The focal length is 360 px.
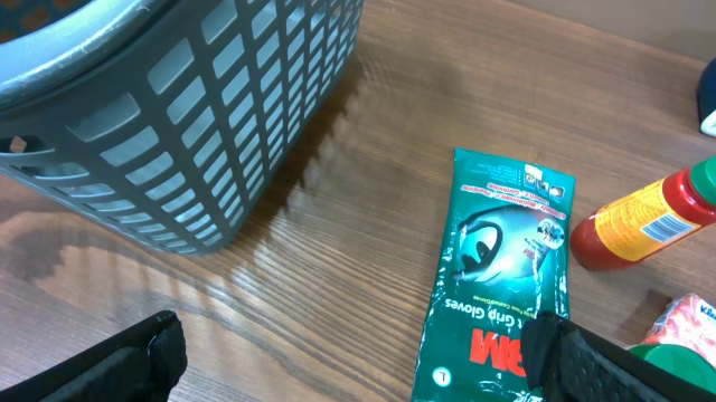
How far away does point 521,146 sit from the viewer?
0.452m

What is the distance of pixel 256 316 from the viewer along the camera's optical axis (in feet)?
1.123

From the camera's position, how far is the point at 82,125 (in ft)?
0.458

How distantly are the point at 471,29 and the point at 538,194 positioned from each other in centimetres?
29.7

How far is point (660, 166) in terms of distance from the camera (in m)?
0.451

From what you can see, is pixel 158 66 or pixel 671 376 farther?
pixel 158 66

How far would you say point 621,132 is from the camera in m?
0.473

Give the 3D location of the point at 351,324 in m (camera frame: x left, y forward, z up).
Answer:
(0.007, 0.344, -0.116)

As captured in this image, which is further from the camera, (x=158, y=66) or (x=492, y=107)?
(x=492, y=107)

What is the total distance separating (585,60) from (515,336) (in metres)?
0.435

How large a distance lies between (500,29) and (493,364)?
481 millimetres

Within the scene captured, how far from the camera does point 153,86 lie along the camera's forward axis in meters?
0.155

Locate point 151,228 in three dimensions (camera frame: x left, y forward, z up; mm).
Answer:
(142, 247, -18)

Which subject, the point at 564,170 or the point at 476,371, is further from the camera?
the point at 564,170

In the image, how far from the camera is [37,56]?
0.099m

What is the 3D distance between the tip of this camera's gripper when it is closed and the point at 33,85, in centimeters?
11.0

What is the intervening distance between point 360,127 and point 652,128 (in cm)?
39.2

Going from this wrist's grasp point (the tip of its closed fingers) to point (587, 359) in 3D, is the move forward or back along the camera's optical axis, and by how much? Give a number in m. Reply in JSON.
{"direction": "back", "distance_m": 0.022}

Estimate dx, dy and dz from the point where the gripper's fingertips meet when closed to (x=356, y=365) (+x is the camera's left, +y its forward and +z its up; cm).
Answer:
(0.1, 23.3, -11.5)

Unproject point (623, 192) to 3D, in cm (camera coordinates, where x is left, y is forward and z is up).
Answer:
(-31.7, 43.0, 1.1)

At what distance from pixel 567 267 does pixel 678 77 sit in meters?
0.393

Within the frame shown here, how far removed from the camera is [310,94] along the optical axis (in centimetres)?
36.1

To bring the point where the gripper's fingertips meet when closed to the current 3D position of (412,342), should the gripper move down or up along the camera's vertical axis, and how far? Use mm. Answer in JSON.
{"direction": "down", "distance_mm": 98}

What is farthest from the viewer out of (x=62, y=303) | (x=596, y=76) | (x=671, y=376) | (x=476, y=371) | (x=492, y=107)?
(x=596, y=76)

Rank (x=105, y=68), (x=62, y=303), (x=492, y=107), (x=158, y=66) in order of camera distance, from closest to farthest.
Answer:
(x=105, y=68) < (x=158, y=66) < (x=62, y=303) < (x=492, y=107)

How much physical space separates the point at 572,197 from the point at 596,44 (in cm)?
30.6

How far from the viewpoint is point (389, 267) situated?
37.1 cm
